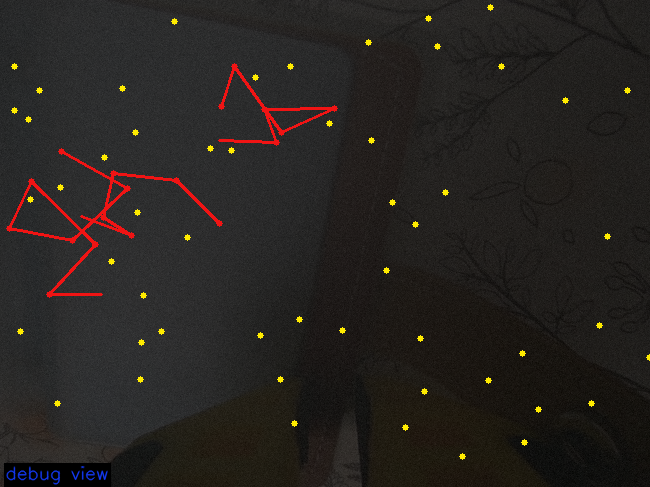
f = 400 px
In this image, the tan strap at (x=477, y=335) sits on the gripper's right.
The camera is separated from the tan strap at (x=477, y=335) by 0.079 m.
